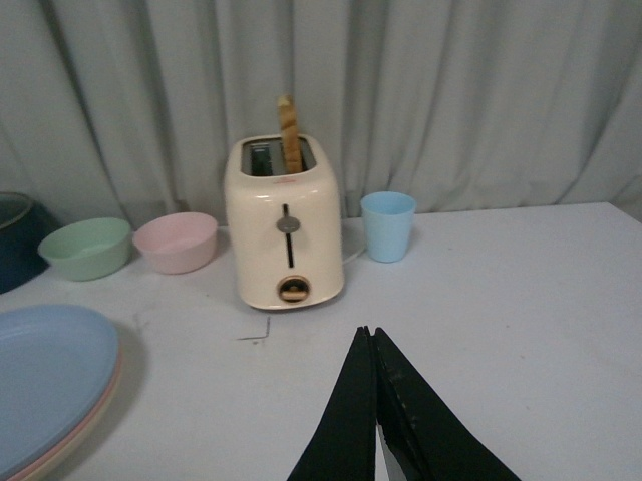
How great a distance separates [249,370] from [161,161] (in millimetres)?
355

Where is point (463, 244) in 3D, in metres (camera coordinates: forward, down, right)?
(0.626, -0.002, 0.224)

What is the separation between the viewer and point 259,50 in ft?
1.748

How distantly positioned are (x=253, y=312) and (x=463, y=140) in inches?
16.54

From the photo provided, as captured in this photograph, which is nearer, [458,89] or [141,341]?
[141,341]

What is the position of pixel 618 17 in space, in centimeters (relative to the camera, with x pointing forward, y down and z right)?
(54.4, -31.3, 40.7)

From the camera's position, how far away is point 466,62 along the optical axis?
0.561 meters

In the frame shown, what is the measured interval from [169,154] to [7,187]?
0.818 feet

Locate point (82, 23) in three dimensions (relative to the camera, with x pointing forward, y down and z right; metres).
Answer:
(0.492, -0.277, -0.297)

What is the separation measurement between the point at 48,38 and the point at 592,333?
29.31 inches

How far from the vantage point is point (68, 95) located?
53.2cm

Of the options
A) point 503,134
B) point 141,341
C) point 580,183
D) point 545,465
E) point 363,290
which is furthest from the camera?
point 580,183

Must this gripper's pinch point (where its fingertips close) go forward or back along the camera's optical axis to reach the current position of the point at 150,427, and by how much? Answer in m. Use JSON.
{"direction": "forward", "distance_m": 0.264}

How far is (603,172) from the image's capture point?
26.64 inches

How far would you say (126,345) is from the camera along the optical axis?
0.456 m

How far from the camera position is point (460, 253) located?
23.78 inches

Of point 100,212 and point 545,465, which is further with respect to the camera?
point 100,212

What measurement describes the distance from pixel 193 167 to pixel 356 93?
0.269 metres

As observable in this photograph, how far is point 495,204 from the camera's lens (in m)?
0.716

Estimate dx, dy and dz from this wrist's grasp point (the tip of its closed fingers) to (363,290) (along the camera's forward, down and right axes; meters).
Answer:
(0.431, 0.037, 0.048)

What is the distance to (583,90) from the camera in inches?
23.42

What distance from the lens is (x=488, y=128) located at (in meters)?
0.610

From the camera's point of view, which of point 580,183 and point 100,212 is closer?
point 100,212

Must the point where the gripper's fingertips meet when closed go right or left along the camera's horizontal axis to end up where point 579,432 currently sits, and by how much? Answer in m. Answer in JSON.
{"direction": "right", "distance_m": 0.221}

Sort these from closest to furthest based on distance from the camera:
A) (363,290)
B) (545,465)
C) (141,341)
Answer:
(545,465), (141,341), (363,290)

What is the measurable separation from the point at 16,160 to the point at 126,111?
183mm

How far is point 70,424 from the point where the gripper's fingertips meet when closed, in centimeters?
32.9
